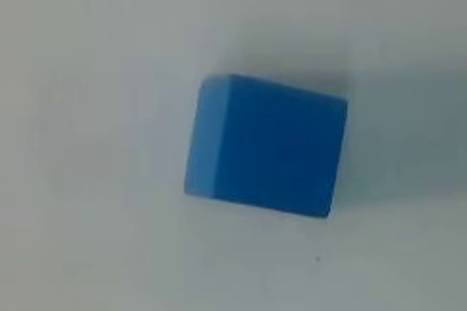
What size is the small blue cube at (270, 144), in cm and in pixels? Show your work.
Real size ≈ 3.6 cm
Opposite edges: (191, 130), (339, 157)
Size in pixels = √((339 − 191)² + (157 − 130)²) = 150 px
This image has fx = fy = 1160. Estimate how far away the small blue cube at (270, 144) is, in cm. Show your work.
Depth = focal length × real size / size in pixels = 1160 × 3.6 / 150 = 27.8 cm
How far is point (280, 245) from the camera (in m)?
0.300
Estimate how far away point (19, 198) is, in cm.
27.6
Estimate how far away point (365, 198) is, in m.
0.308
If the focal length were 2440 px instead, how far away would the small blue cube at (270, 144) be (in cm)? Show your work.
Depth = focal length × real size / size in pixels = 2440 × 3.6 / 150 = 58.6 cm
